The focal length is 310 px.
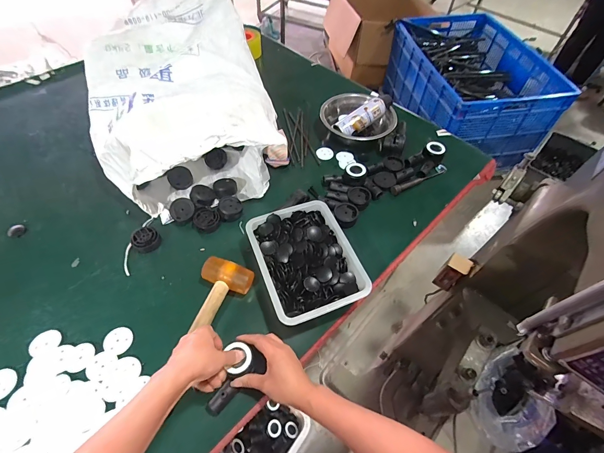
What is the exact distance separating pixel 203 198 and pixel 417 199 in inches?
20.08

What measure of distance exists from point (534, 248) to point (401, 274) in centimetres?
104.7

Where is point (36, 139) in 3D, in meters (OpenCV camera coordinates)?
(-0.716, -0.234, 0.840)

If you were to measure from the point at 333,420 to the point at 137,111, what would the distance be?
0.647 metres

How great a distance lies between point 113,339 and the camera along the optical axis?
0.547 m

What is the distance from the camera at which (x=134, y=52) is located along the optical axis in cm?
81.3

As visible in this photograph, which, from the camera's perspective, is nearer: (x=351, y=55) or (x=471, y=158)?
(x=471, y=158)

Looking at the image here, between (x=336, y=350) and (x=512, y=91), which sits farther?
(x=512, y=91)

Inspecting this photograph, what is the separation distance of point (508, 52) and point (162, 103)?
6.223ft

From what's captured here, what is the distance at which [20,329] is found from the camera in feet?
1.848

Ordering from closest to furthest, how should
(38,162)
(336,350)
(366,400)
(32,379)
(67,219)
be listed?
(32,379) → (67,219) → (38,162) → (366,400) → (336,350)

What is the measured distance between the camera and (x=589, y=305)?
0.873ft

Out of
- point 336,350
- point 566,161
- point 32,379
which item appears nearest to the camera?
point 32,379

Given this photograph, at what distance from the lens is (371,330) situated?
4.666ft

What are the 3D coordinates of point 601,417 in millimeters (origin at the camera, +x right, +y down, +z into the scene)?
(289, 185, 301)

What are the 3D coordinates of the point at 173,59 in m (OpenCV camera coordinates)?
(-0.288, -0.375, 0.701)

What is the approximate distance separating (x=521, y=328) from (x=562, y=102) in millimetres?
1729

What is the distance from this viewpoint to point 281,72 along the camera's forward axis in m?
1.094

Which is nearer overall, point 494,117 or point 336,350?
point 336,350

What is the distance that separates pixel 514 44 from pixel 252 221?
1.931 meters

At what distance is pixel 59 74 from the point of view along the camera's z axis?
3.265ft

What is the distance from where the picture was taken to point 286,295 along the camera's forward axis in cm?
57.2

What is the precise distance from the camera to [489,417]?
564mm
